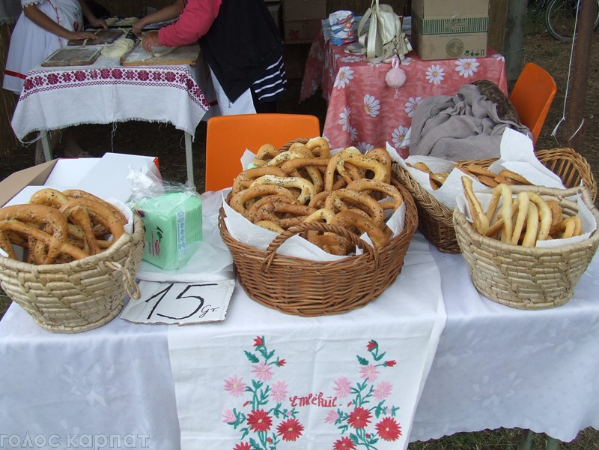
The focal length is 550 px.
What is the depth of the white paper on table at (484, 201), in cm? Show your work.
Edge pixels: (454, 209), (593, 215)
Physical span ≈ 33.8 cm
Span in pixels = sqrt((593 - 454)^2 + (215 - 209)^2) = 139 px
Distance from the camera = focal length * physical span / span in pixels = 550 * 33.8 / 139 = 133.7 cm
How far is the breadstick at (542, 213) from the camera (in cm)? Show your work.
Edge pixels: (536, 193), (544, 240)
Physical span ≈ 10.9 cm
Span in pixels = sqrt((544 - 536)^2 + (240 - 193)^2) = 48 px
Distance from the camera = focal length * physical span / span in pixels = 550 * 10.9 / 48 = 124.9 cm
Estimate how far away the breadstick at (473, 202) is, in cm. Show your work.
Edge pixels: (462, 176), (485, 233)
Physical span ≈ 14.7 cm
Span in pixels = sqrt((485 - 462)^2 + (233 - 176)^2) = 61 px
Distance from the camera = focal length * physical span / span in pixels = 550 * 14.7 / 61 = 132.5 cm
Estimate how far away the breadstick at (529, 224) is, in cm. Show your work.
Edge pixels: (534, 203), (526, 246)
Physical span ≈ 9.9 cm
Span in pixels = sqrt((534 - 526)^2 + (246 - 203)^2) = 44 px
Distance from the camera = focal length * physical span / span in pixels = 550 * 9.9 / 44 = 123.8 cm
